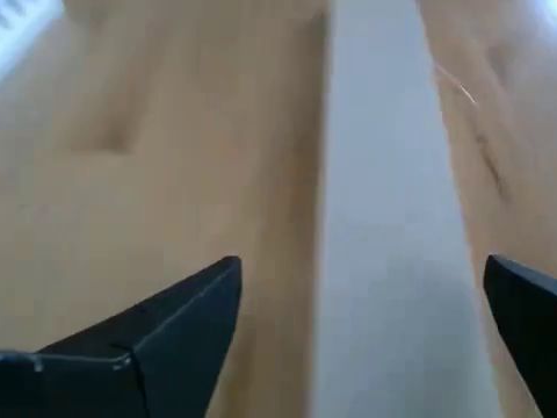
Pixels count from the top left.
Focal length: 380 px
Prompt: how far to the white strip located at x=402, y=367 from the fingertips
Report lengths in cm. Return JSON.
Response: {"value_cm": 2.7}

